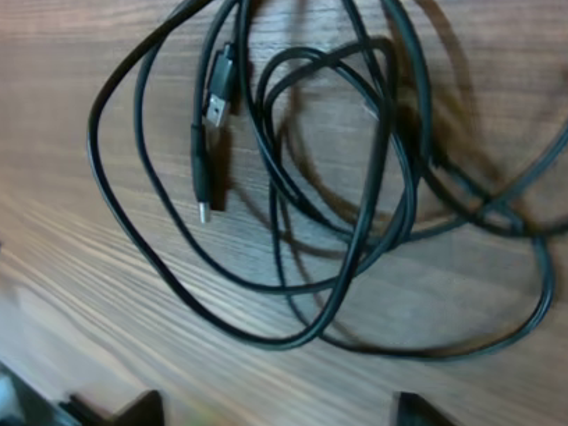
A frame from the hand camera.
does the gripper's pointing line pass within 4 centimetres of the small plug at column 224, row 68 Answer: no
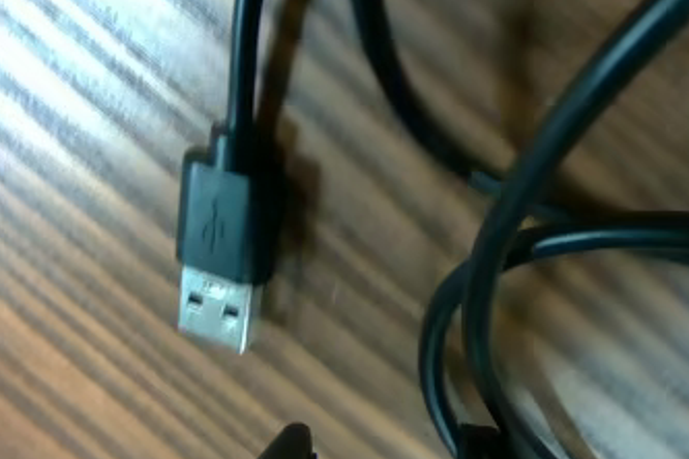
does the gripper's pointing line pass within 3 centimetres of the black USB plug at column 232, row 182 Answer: no
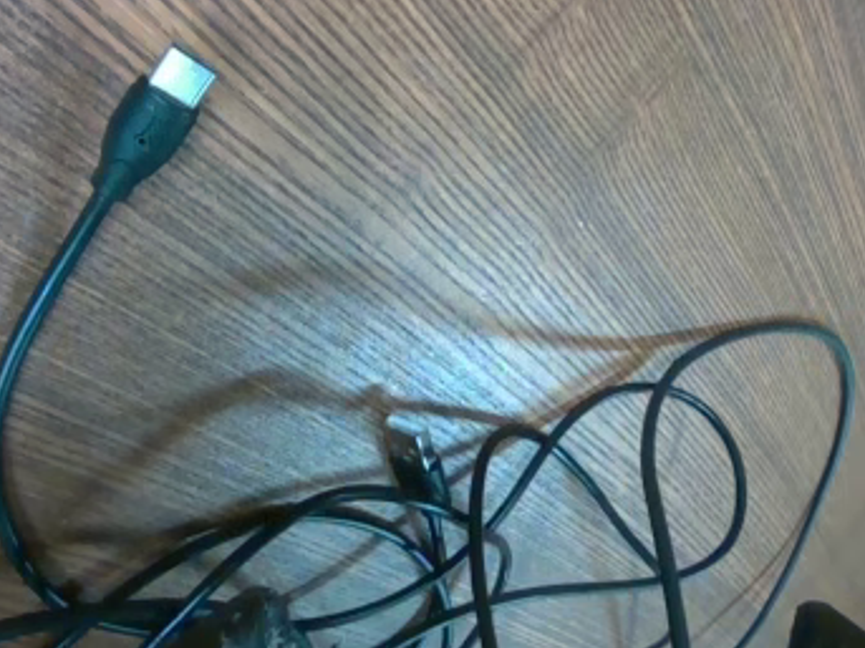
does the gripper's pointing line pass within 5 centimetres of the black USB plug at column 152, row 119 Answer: no
